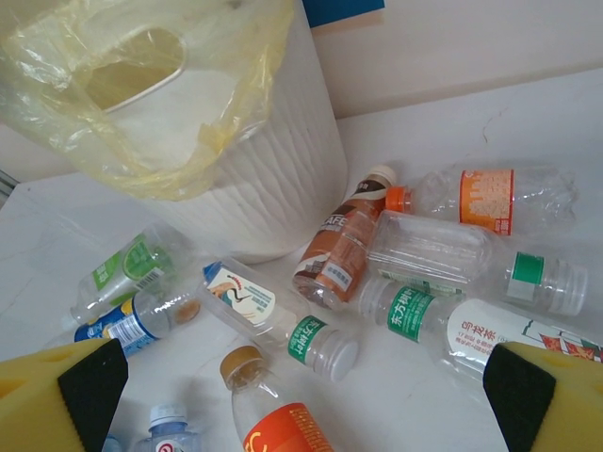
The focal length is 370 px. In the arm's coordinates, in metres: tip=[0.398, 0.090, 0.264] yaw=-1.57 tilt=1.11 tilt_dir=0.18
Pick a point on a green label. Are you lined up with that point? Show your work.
Green label: pixel (302, 336)
Going straight down, the gripper lands at: (410, 442)
Gap right in the picture: about -0.072 m
Gap up in the picture: about 0.076 m
Picture right, in the arm's axes = (cos(yaw), sin(yaw)) = (cos(-1.57), sin(-1.57)) = (0.001, -1.000)
Picture up, in the arm's axes = (-sin(yaw), cos(yaw)) = (1.000, 0.001)
Move = gap right * picture right + gap up * picture up = -0.072 * (0.001, -1.000) + 0.076 * (1.000, 0.001) = (0.076, 0.072) m
Goal = tip + move = (0.398, 0.090) + (0.076, 0.072) = (0.474, 0.162) m
Length of the move = sqrt(0.076^2 + 0.072^2) = 0.105 m
Lined up (within 0.02 m)? 0.105 >= 0.02, so no
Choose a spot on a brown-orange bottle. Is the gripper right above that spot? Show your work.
Brown-orange bottle: pixel (330, 270)
Going straight down, the gripper lands at: (410, 442)
Gap right in the picture: about -0.045 m
Gap up in the picture: about 0.131 m
Picture right, in the arm's axes = (cos(yaw), sin(yaw)) = (cos(-1.57), sin(-1.57)) = (0.001, -1.000)
Picture up, in the arm's axes = (-sin(yaw), cos(yaw)) = (1.000, 0.001)
Move = gap right * picture right + gap up * picture up = -0.045 * (0.001, -1.000) + 0.131 * (1.000, 0.001) = (0.131, 0.045) m
Goal = tip + move = (0.398, 0.090) + (0.131, 0.045) = (0.529, 0.135) m
Length of the move = sqrt(0.131^2 + 0.045^2) = 0.139 m
Lined up (within 0.02 m)? 0.139 >= 0.02, so no
